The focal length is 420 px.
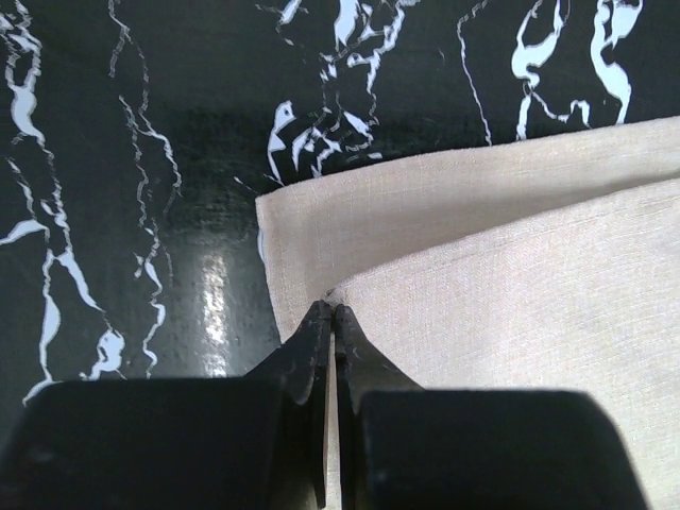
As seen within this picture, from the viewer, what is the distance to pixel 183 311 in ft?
0.634

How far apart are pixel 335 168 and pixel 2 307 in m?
0.161

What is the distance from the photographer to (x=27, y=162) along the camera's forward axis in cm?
17.2

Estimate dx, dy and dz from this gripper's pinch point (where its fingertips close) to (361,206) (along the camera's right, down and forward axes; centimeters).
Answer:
(1.1, -4.4, 4.6)

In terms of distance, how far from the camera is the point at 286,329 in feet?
0.652

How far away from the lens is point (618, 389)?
9.37 inches

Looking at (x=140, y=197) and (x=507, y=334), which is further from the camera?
(x=507, y=334)

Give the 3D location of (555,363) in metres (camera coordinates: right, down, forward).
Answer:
(0.117, 0.058, 0.226)

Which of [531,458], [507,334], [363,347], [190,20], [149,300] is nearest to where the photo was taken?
[531,458]

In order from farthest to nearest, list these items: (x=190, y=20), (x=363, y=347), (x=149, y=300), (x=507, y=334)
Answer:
1. (x=507, y=334)
2. (x=149, y=300)
3. (x=190, y=20)
4. (x=363, y=347)

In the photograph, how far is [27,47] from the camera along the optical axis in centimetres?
16.4

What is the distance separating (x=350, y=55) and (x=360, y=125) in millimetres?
30

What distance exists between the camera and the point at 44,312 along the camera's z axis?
185mm

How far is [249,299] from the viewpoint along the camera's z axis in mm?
196

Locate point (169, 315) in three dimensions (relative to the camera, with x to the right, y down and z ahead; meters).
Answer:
(-0.080, 0.026, 0.192)

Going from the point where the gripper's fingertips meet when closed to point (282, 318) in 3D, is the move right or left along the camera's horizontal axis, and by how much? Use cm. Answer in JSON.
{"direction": "left", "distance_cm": 2.6}

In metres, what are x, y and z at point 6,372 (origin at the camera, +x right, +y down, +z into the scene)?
(-0.154, 0.052, 0.189)

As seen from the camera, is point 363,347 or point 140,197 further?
point 140,197

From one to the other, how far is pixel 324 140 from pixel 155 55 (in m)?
0.078

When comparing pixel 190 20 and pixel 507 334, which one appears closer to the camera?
pixel 190 20

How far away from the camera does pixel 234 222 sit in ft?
0.617

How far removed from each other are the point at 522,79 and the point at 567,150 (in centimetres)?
4.2

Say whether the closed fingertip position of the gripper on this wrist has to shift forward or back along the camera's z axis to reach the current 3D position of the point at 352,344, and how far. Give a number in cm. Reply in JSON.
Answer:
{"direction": "back", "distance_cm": 4.8}

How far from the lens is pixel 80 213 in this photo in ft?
0.586

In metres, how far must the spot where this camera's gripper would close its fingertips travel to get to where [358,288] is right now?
0.039

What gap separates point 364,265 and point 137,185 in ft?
0.356

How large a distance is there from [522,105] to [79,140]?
0.653 feet
